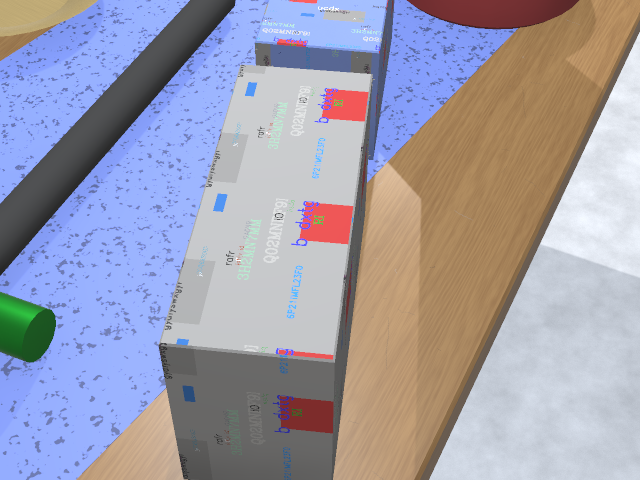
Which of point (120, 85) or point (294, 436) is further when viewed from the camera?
point (120, 85)

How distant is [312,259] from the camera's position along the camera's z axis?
0.381 meters

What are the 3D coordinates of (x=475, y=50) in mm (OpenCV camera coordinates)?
(104, -126, 644)

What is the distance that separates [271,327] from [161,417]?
0.114m

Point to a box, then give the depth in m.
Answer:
[271,280], 0.374 m

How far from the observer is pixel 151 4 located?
68.0cm

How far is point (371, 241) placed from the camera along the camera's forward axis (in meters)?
0.522

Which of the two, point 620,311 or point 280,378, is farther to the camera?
point 620,311

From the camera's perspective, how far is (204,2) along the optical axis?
2.090ft

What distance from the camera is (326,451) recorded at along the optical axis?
39.1cm

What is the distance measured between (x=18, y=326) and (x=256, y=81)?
16.0 centimetres

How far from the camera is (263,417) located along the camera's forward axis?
37.9 centimetres

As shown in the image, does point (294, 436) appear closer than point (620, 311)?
Yes

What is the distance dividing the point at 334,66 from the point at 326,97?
7.5 centimetres

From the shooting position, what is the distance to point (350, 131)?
0.436 meters

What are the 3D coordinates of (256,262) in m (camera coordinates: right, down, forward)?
(-0.025, 0.009, 0.380)

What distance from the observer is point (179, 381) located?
36.8cm

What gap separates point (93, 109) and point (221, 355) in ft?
0.838
